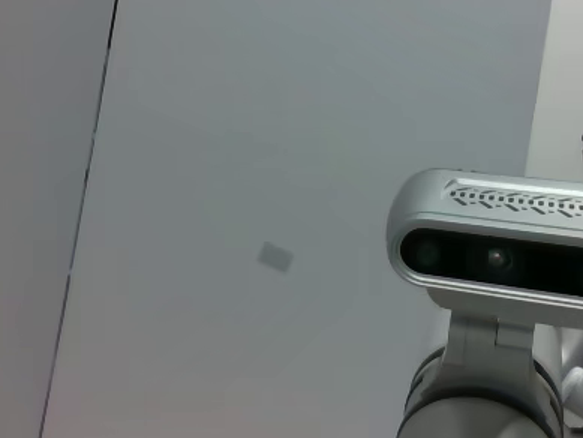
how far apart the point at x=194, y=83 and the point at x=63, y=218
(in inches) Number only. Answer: 6.9
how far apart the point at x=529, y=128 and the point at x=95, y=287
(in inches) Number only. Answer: 16.4
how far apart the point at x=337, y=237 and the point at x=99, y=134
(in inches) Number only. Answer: 9.7
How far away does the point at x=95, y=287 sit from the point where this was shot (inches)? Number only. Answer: 33.7
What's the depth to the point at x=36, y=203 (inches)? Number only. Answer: 30.6
